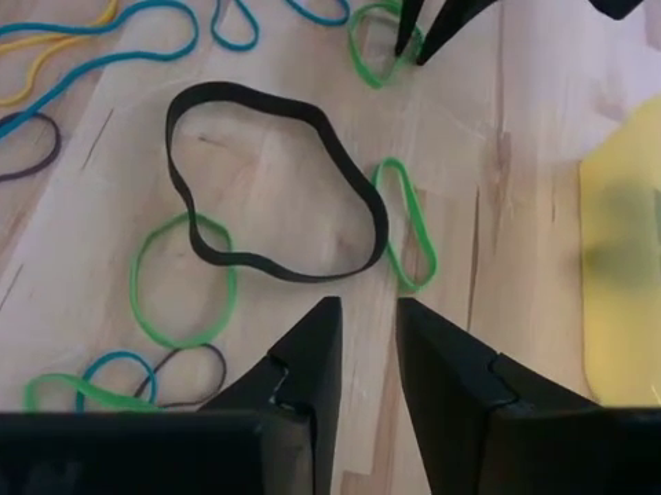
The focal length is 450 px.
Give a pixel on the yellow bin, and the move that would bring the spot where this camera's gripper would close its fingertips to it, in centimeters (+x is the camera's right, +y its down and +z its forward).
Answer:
[656, 261], offset (15.2, -1.1, 11.3)

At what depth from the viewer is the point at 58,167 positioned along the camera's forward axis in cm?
21.2

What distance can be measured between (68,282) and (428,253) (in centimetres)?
17.9

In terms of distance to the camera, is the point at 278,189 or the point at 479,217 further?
the point at 479,217

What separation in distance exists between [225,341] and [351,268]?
74 mm

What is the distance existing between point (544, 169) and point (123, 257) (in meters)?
0.260

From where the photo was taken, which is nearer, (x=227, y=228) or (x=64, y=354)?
(x=64, y=354)

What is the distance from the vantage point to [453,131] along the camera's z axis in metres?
0.285

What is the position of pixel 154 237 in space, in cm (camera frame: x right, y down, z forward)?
(-8.3, -0.5, 21.4)

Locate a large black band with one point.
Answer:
(372, 219)

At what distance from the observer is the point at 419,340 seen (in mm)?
88

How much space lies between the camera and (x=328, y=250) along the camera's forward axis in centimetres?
23.6

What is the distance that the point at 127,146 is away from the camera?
22.4 centimetres

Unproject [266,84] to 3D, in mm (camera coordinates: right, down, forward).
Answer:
(-37, -94, 258)

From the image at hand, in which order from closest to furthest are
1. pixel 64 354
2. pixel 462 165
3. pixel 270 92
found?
pixel 64 354
pixel 270 92
pixel 462 165

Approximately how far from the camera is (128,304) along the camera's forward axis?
0.201 metres

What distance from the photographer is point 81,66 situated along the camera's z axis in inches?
9.07

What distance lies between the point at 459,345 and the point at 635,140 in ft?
0.818

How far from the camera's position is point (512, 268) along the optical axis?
26.4 cm
